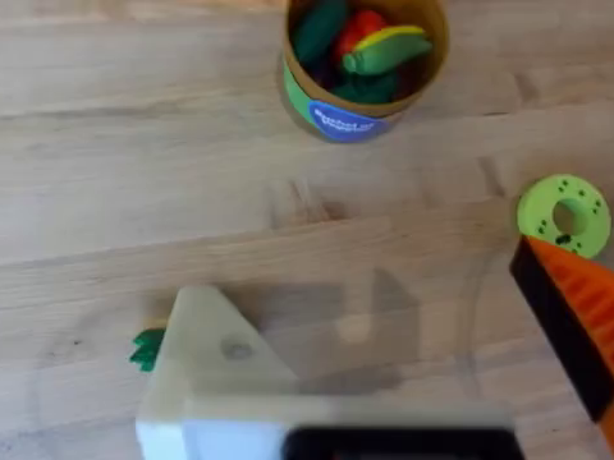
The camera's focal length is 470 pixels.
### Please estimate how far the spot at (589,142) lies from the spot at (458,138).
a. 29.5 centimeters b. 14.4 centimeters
b

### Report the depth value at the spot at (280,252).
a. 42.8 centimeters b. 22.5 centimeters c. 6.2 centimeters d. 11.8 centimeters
a

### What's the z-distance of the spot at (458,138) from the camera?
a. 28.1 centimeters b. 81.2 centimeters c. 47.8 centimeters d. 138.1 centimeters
c

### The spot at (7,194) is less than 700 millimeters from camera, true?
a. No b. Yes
b

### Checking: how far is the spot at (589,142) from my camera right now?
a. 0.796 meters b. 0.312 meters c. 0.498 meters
c

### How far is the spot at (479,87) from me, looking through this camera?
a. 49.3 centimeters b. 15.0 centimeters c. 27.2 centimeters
a

